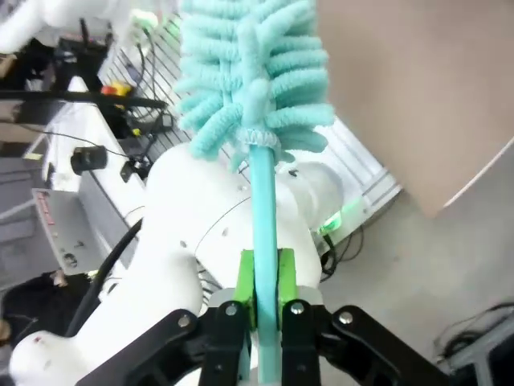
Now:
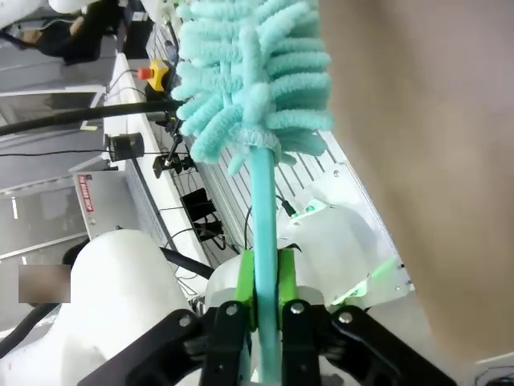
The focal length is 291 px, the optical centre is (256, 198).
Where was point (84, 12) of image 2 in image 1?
[16, 50]
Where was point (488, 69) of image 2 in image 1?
[399, 42]
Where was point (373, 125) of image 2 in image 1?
[341, 80]
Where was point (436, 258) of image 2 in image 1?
[394, 143]
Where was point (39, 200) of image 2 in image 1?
out of view
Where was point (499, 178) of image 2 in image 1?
[415, 90]
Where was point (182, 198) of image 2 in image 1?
hidden
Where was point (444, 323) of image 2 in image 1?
[412, 184]
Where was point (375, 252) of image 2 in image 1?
[341, 186]
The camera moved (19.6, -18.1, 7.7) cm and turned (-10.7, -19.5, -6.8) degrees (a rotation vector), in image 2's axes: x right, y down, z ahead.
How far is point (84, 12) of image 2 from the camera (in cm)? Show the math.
Same point in image 1: (16, 50)
Lens distortion: too large to triangulate
Depth ≈ 165.7 cm
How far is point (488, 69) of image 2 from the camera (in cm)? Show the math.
Same point in image 1: (399, 42)
Lens distortion: too large to triangulate
Depth ≈ 15.9 cm
